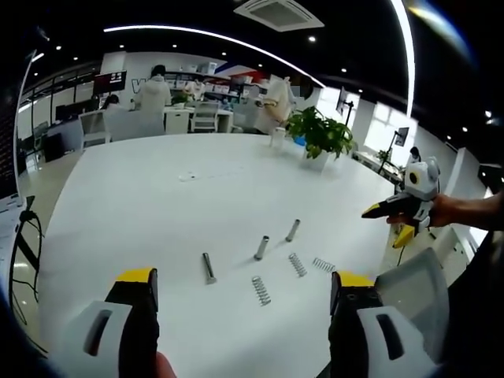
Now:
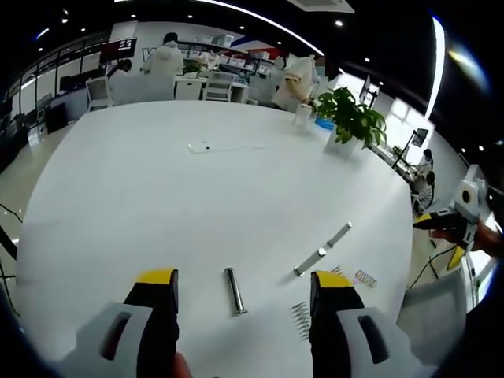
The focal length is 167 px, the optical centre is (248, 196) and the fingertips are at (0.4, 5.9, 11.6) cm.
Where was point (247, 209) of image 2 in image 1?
[222, 217]
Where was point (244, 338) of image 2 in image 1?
[214, 296]
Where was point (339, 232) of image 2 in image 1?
[293, 227]
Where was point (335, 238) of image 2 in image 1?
[291, 233]
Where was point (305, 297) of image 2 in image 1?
[262, 274]
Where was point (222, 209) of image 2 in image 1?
[203, 218]
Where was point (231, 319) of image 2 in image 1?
[206, 285]
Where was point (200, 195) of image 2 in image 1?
[188, 211]
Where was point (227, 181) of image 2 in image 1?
[208, 200]
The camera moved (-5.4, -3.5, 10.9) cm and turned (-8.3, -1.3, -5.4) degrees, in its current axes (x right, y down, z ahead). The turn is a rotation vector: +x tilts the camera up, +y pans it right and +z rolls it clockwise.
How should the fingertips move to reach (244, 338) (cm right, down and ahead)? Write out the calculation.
In image 1: (214, 296)
Lens distortion: too large to triangulate
Depth by eye ≈ 13.3 cm
Right of the camera ≈ -0.4 cm
Down from the camera ≈ 15.4 cm
From the fingertips = (right, down, depth) - fingertips = (-0.4, 15.4, 13.3) - (0.4, 5.9, 11.6) = (-0.8, 9.5, 1.7) cm
Between the fingers? no
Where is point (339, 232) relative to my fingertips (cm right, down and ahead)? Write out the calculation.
In image 1: (293, 227)
Lens distortion: too large to triangulate
Depth by eye ≈ 24.6 cm
Right of the camera ≈ 15.5 cm
Down from the camera ≈ 6.0 cm
From the fingertips = (right, down, depth) - fingertips = (15.5, 6.0, 24.6) - (0.4, 5.9, 11.6) = (15.1, 0.1, 13.0) cm
Between the fingers? no
